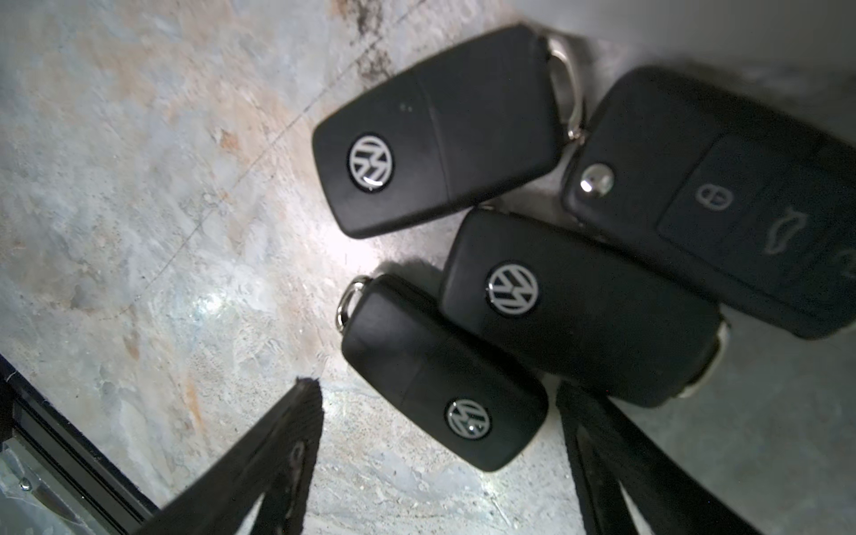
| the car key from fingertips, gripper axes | 4 millimeters right, then 23 millimeters up, then 1 millimeter forward |
